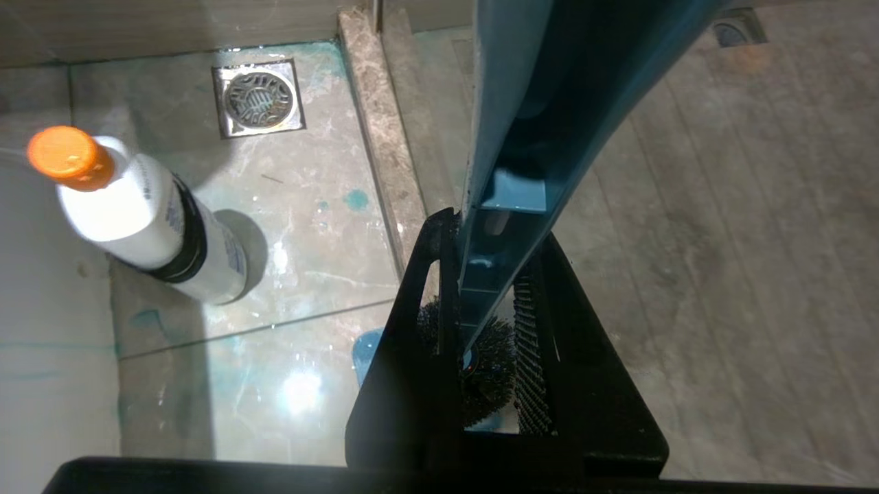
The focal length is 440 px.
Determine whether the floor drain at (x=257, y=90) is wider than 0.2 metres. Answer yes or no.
No
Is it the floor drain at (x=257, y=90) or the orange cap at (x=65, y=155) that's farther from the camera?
The floor drain, it's more distant.
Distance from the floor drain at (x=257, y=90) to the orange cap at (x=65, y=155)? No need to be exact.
Roughly 0.35 metres.
